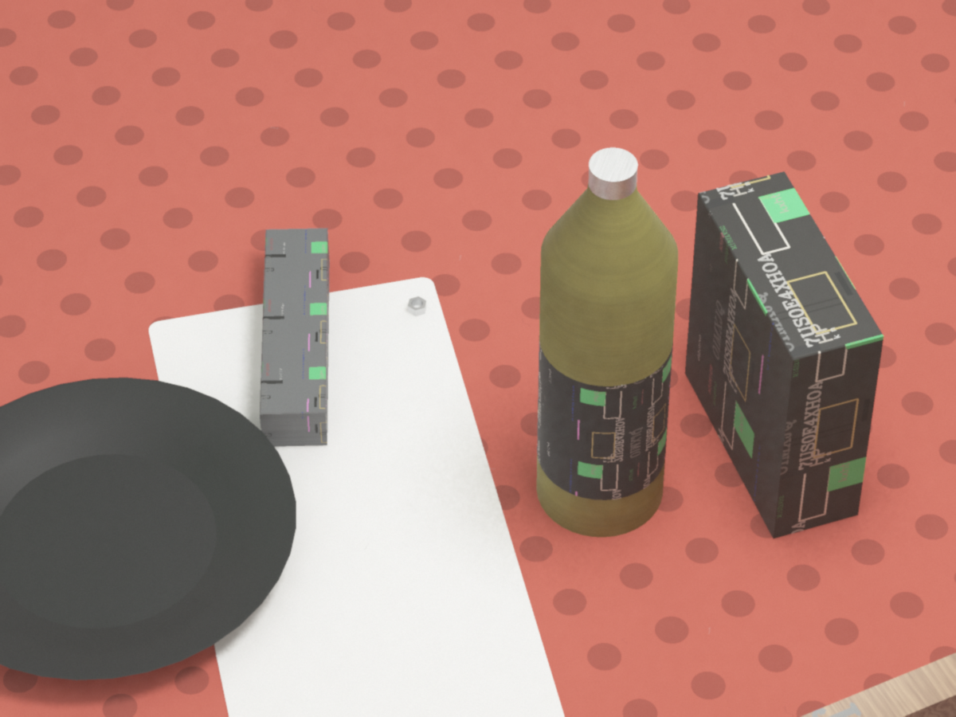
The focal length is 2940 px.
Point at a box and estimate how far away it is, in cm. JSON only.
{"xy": [781, 354], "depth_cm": 189.8}
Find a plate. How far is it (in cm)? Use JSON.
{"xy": [133, 526], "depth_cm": 201.6}
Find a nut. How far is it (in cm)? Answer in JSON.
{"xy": [419, 303], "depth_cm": 215.9}
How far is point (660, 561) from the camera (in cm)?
200.0
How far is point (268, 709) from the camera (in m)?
1.918
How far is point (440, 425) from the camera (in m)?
2.082
